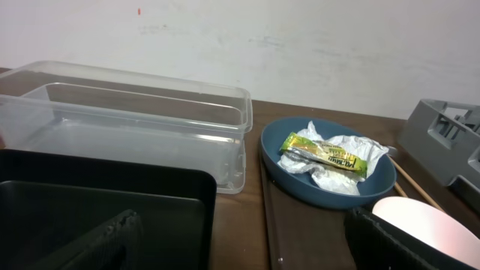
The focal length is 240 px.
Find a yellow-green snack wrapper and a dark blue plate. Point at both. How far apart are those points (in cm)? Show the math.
Yellow-green snack wrapper: at (322, 152), depth ≈ 39.8 cm
Dark blue plate: at (298, 184), depth ≈ 31.3 cm
Gap in the image plane ≈ 6.8 cm
Depth gap = 39.8 − 31.3 = 8.5 cm
Total distance = √(gap in the image plane² + depth gap²) = √(6.8² + 8.5²) = 10.9 cm
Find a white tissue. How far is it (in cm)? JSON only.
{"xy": [335, 180], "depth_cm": 36.1}
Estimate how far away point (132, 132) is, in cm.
28.9
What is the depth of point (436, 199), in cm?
38.3
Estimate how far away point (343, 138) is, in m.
0.425
